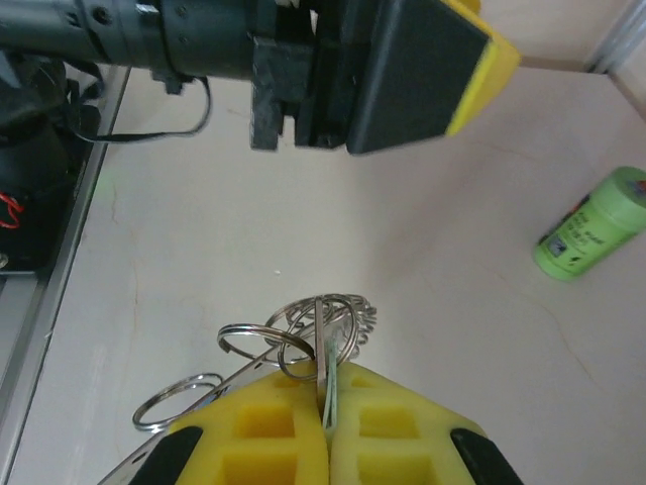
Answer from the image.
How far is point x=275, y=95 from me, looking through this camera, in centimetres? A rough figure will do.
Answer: 13 cm
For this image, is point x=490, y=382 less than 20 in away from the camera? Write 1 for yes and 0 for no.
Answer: 1
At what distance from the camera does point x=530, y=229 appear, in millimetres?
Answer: 410 mm
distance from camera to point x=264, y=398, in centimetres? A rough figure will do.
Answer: 7 cm
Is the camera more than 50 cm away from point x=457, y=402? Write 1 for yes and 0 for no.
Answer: 0
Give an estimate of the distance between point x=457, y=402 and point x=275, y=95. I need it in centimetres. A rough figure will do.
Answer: 27 cm
